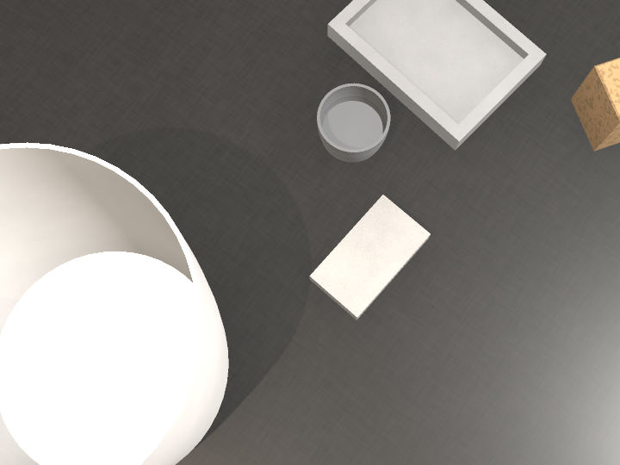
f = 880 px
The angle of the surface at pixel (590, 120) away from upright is 0 degrees.
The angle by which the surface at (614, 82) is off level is 0 degrees.
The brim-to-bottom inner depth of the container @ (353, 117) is 0.7 in.
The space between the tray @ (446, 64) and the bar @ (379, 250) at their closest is 1.9 in.
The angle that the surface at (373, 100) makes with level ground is 86 degrees.
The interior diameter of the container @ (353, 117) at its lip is 1.4 in.
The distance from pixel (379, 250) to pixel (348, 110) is 3.3 in.
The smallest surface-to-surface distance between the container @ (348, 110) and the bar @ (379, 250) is 0.9 in.
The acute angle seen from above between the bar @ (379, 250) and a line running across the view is 48 degrees.
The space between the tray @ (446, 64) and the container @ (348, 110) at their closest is 0.5 in.
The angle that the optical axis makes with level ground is 76 degrees.
